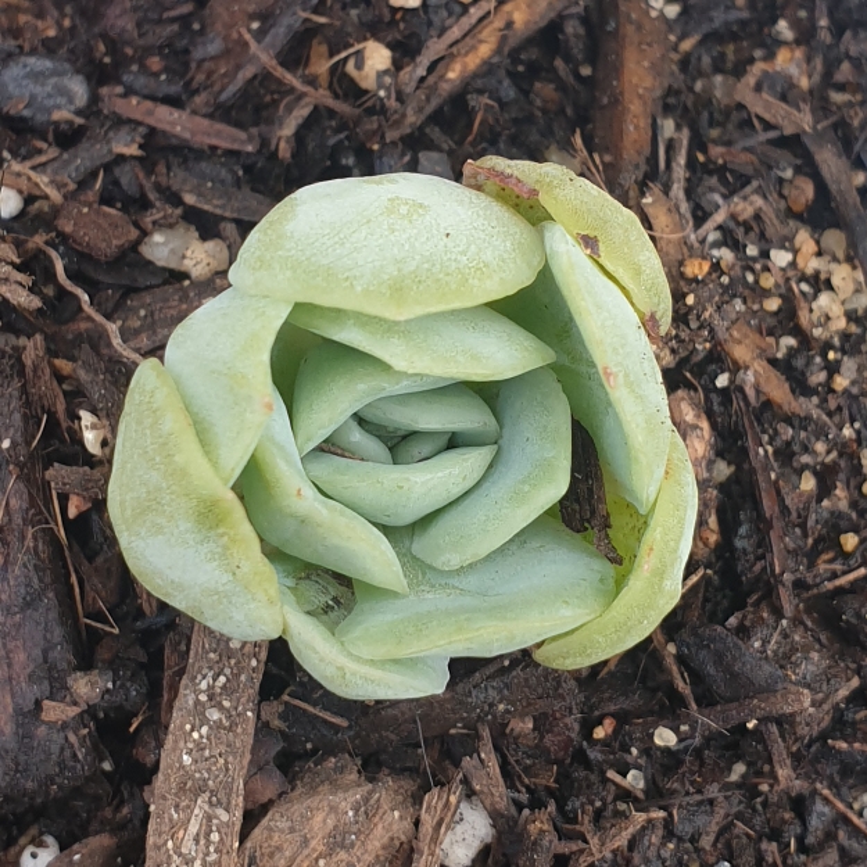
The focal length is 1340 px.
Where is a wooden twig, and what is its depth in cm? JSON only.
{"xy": [207, 753], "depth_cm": 12.4}
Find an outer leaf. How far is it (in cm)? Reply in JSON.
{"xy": [387, 247], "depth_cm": 10.2}
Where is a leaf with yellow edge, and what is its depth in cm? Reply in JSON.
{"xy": [186, 518], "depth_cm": 10.2}
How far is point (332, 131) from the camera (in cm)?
14.3
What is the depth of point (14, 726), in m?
0.123
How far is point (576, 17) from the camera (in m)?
0.148
